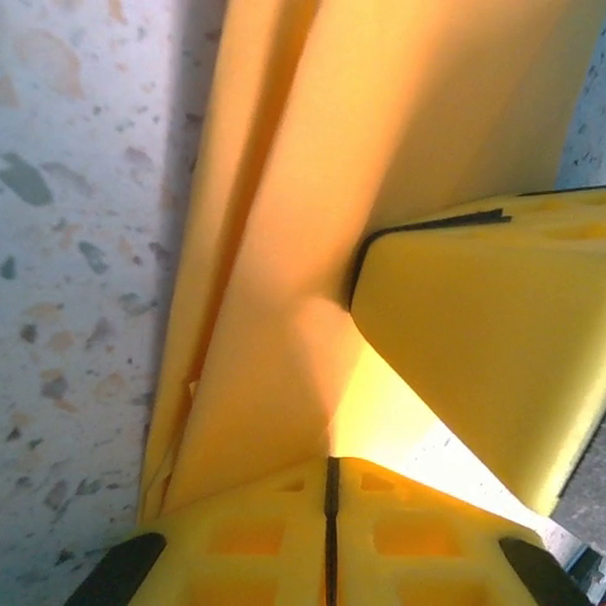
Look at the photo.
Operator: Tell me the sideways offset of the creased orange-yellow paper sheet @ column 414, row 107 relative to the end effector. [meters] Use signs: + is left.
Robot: -0.012
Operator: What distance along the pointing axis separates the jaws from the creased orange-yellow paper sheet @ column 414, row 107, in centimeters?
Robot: 1.0
